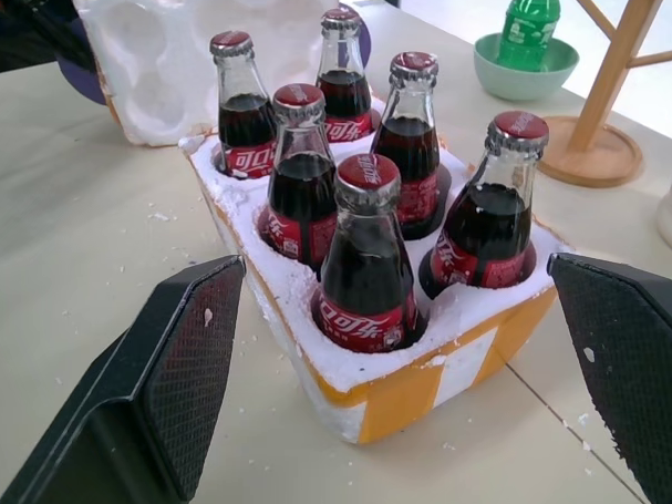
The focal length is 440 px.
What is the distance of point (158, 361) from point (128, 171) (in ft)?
1.584

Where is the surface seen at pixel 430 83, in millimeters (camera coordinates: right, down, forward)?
(56, -99, 255)

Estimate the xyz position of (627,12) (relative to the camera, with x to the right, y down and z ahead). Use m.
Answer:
(0.265, -0.218, 0.391)

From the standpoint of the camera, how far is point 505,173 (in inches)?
8.50

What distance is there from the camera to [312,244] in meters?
0.271

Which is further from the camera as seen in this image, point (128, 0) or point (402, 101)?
point (128, 0)

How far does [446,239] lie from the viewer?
0.253 m

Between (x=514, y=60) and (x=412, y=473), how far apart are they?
517 millimetres

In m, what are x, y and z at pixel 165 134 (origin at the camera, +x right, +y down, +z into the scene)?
(-0.199, -0.137, 0.504)

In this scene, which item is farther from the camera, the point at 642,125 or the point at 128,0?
the point at 642,125

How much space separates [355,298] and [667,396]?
15.1 cm

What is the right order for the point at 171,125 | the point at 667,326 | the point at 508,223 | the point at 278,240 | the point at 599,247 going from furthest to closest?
the point at 171,125 → the point at 599,247 → the point at 278,240 → the point at 508,223 → the point at 667,326

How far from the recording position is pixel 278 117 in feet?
0.764

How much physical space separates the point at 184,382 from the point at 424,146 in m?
0.243

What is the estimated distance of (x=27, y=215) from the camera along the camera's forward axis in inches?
16.99

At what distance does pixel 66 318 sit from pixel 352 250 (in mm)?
274

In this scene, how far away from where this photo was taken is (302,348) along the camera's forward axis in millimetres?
222

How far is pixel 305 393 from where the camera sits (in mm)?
304

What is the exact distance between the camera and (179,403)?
0.067 meters

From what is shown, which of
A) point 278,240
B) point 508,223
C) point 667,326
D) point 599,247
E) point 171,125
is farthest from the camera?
point 171,125

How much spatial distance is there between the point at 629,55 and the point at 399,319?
37.9cm

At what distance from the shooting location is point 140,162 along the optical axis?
49.6cm

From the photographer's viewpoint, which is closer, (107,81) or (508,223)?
(508,223)
